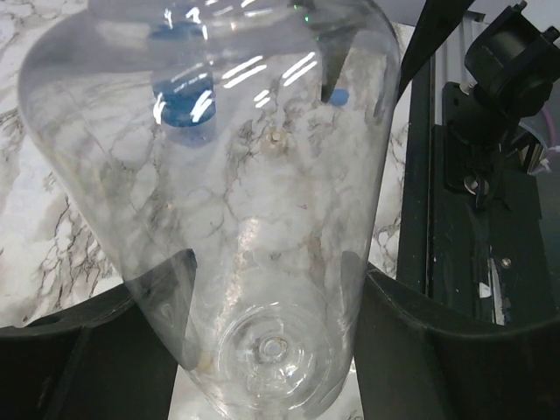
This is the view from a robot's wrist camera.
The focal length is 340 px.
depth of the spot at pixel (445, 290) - 0.34 m
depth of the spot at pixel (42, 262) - 0.32 m
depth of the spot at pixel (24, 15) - 0.52 m
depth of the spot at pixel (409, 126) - 0.46 m
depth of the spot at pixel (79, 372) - 0.06 m
